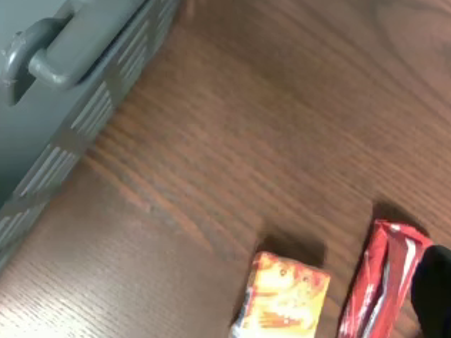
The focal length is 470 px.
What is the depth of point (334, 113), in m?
0.387
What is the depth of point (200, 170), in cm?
37.1
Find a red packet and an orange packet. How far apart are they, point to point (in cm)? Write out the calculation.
Red packet: pixel (397, 244), depth ≈ 34.7 cm
Orange packet: pixel (274, 328), depth ≈ 32.1 cm
Offset across the image ≈ 11.0 cm
Depth offset = 34.7 − 32.1 = 2.6 cm
Total distance = √(offset across the image² + depth offset²) = √(11.0² + 2.6²) = 11.3 cm
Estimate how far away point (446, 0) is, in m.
0.413
